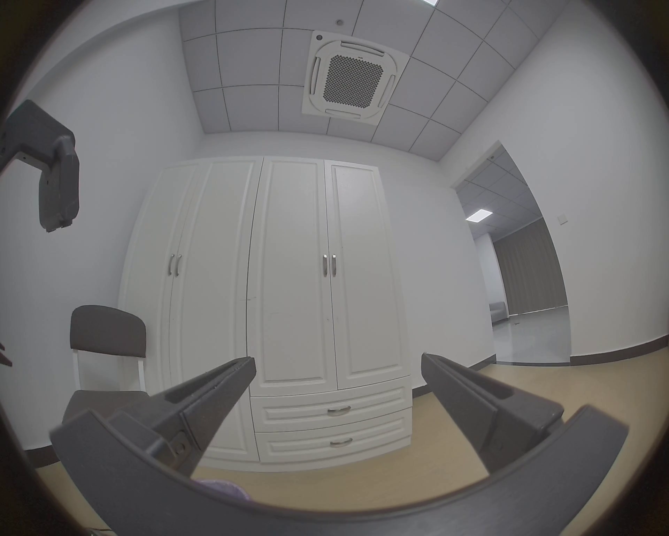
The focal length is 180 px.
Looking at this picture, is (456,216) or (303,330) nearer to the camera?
(303,330)

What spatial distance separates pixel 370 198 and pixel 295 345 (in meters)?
0.942

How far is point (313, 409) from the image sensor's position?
27.12 inches

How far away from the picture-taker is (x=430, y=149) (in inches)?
86.76

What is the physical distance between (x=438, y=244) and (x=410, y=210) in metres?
0.493

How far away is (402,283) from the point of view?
1572 millimetres

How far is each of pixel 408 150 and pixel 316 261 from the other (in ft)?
8.105

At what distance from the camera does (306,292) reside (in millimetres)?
841

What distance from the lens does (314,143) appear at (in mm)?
1904

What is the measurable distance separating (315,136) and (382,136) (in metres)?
0.885

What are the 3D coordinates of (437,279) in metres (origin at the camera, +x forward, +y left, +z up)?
(1.690, -1.047, -0.112)

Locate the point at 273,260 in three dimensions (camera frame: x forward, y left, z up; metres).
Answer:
(0.849, 0.296, 0.039)

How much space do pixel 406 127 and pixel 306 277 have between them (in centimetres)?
237.4

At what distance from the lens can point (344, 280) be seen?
35.45 inches

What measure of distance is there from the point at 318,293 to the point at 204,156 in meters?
2.043

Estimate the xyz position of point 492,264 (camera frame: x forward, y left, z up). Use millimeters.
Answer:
(4811, -5205, 130)

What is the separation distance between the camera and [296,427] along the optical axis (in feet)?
2.122

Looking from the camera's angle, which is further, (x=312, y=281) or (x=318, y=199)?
(x=318, y=199)

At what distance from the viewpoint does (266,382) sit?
0.687 m

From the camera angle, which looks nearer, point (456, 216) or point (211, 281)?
point (211, 281)

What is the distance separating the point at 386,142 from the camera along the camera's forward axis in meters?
2.139

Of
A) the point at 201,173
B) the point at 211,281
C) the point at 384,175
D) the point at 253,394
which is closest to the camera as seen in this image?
the point at 253,394

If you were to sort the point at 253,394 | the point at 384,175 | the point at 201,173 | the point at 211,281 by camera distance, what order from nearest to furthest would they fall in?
the point at 253,394 < the point at 211,281 < the point at 201,173 < the point at 384,175
